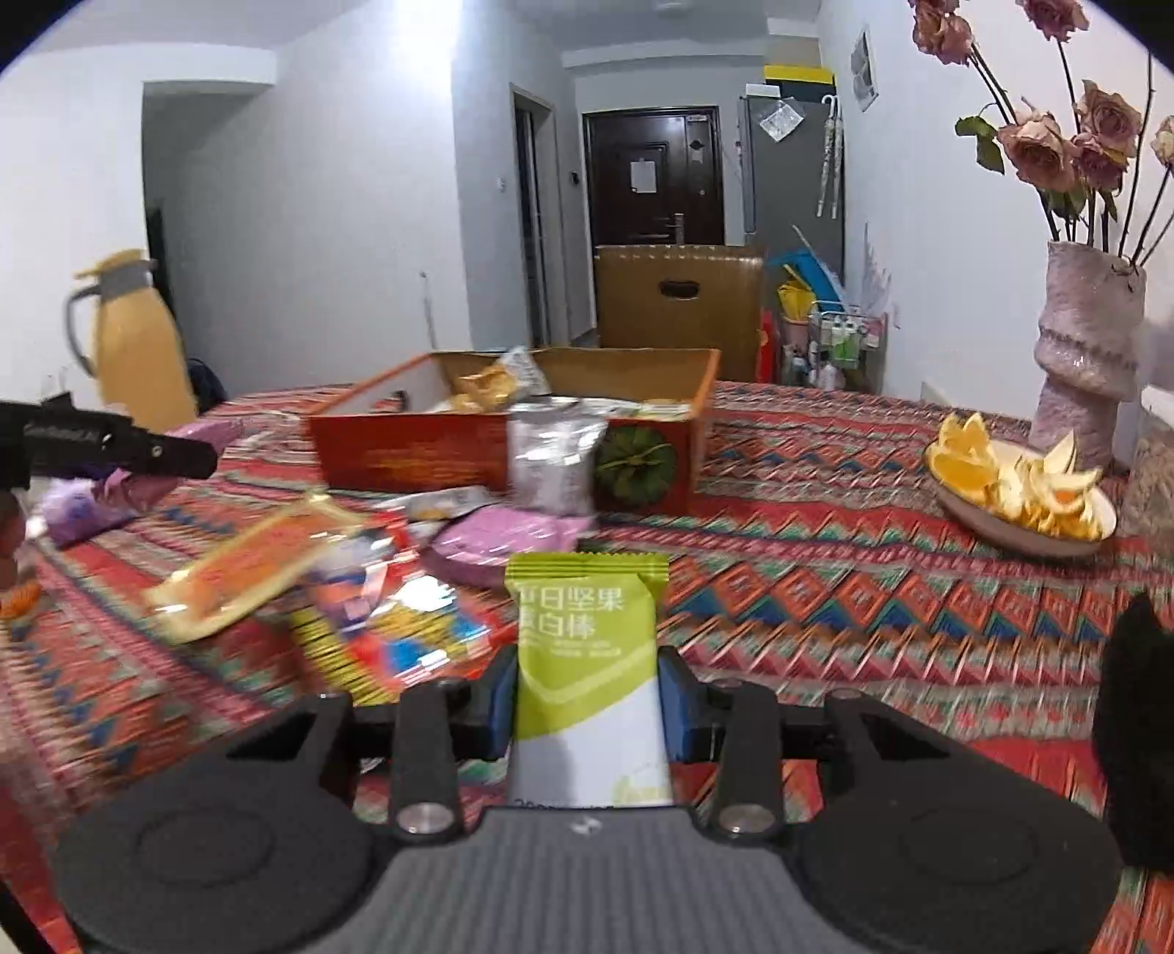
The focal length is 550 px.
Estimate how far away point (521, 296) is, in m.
3.415
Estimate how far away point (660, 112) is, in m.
3.644
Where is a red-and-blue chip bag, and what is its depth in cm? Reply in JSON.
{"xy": [396, 630], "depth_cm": 24.6}
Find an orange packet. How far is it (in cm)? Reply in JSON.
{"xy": [249, 573], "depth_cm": 32.5}
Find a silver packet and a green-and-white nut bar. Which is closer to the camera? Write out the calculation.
Silver packet: at (555, 461), depth ~ 35.0 cm
Green-and-white nut bar: at (587, 660), depth ~ 13.0 cm
Comparison: 13.0 < 35.0
Closer to the camera: green-and-white nut bar
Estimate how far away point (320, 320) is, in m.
3.011
